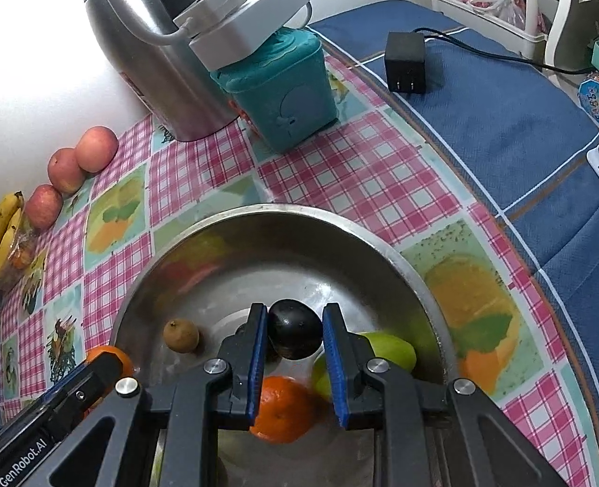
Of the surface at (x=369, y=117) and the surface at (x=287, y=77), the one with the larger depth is the surface at (x=369, y=117).
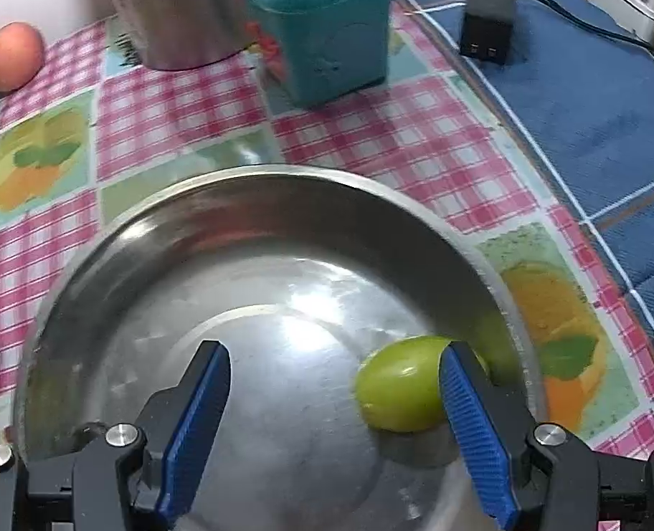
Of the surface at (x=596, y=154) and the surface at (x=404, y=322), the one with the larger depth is the surface at (x=596, y=154).
